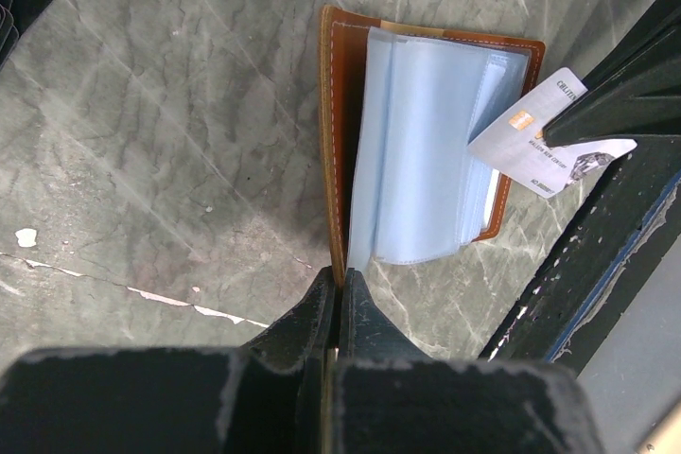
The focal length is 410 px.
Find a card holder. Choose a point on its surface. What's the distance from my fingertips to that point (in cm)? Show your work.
Where the fingertips would meet: pixel (344, 277), depth: about 14.9 cm
Card holder: pixel (433, 193), depth: about 18.7 cm
Forward = object depth - fingertip depth = 18.7 - 14.9 = 3.8 cm
Right of the fingertips: about 3.9 cm
Down from the fingertips: about -3.4 cm
Distance = sqrt(forward^2 + right^2 + down^2) = sqrt(3.8^2 + 3.9^2 + (-3.4)^2) = 6.4 cm
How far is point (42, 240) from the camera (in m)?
0.142
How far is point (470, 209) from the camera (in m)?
0.209
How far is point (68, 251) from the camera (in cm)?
14.7
